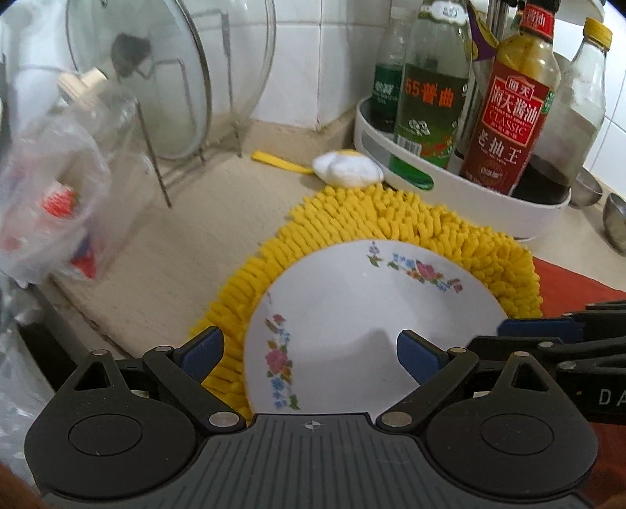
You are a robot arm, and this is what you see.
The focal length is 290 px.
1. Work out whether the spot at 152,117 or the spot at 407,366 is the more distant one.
The spot at 152,117, by depth.
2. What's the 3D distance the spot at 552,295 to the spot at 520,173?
12.4 cm
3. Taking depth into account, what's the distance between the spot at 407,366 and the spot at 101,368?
It comes to 13.0 cm.
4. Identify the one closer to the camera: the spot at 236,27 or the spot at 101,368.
Looks like the spot at 101,368.
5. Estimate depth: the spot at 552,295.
It's roughly 21.4 cm from the lens.
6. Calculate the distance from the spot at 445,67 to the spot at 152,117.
Just about 28.4 cm.
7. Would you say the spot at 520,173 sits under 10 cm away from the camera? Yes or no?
No
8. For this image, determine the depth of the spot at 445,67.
Depth: 18.5 cm.
